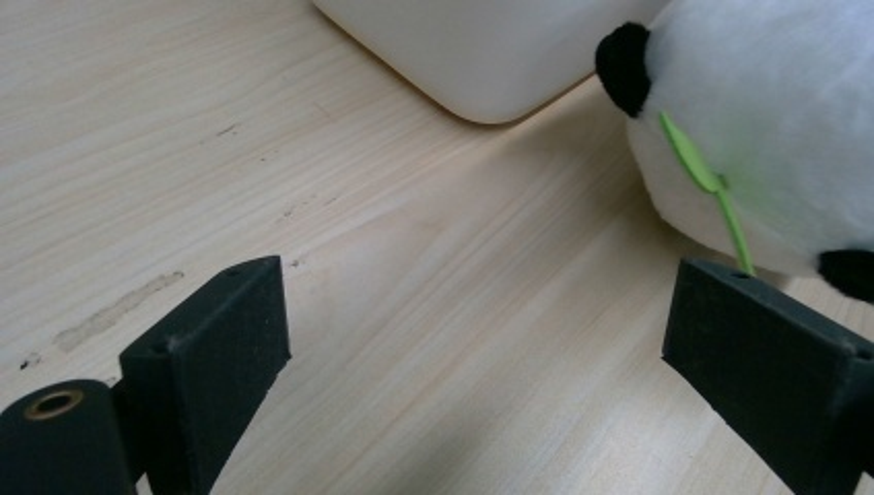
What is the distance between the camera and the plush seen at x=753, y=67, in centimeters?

13.8 cm

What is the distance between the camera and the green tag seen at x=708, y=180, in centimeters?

15.4 cm

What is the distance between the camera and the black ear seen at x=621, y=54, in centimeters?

16.5 cm

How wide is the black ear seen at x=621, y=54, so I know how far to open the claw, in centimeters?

1.8 cm

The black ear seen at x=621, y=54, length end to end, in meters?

0.031 m

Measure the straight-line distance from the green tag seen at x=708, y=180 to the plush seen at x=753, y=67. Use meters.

0.037 m

